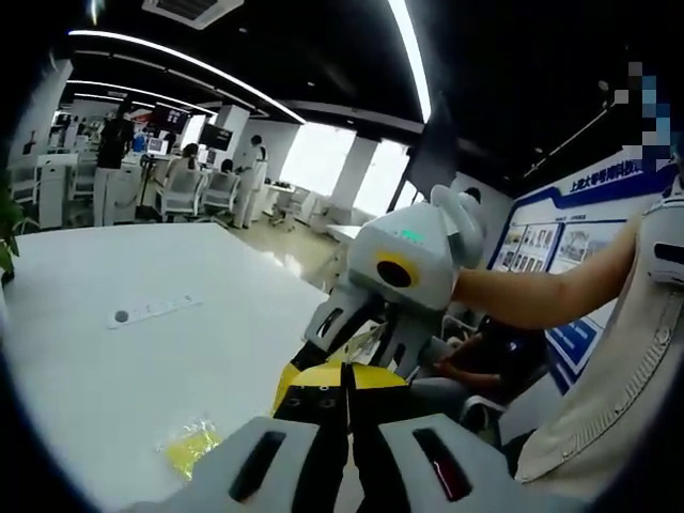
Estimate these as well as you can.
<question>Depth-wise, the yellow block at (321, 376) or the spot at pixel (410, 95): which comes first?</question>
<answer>The yellow block at (321, 376).</answer>
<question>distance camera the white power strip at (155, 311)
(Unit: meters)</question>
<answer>0.40 meters.</answer>
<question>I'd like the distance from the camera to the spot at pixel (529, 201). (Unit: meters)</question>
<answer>2.82 meters.</answer>
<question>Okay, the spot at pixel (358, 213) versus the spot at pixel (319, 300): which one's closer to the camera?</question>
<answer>The spot at pixel (319, 300).</answer>
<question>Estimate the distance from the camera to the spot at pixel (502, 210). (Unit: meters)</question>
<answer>3.90 meters.</answer>
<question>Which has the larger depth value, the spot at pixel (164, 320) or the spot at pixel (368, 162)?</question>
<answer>The spot at pixel (368, 162).</answer>
